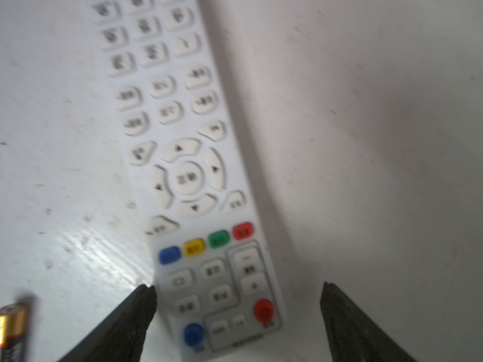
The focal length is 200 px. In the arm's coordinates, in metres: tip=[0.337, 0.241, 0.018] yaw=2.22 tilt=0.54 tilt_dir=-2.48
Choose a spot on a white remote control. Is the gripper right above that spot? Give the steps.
White remote control: pixel (218, 287)
Where the gripper would land: (236, 294)
Offset right in the image ~ -0.007 m
Offset up in the image ~ 0.007 m
Image right, in the arm's axes = (cos(yaw), sin(yaw)) = (cos(2.22), sin(2.22)) = (-0.605, 0.797)
Image up, in the arm's axes = (-sin(yaw), cos(yaw)) = (-0.797, -0.605)
Move = offset right * image right + offset up * image up = -0.007 * (-0.605, 0.797) + 0.007 * (-0.797, -0.605) = (-0.001, -0.010) m
Goal = tip + move = (0.337, 0.241) + (-0.001, -0.010) = (0.336, 0.231) m
Length of the move = sqrt((-0.001)**2 + (-0.010)**2) = 0.010 m
Lined up (within 0.02 m)? 0.010 < 0.02, so yes
